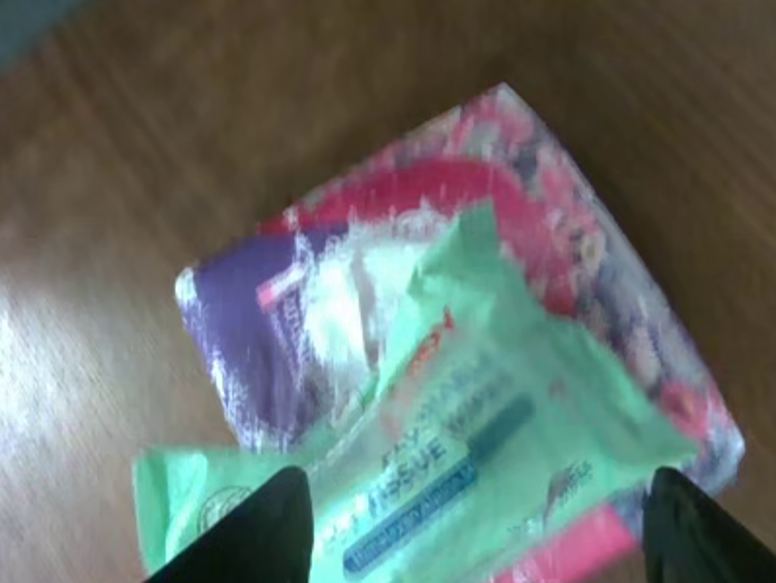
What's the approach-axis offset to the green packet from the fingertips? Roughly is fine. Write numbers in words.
Three centimetres
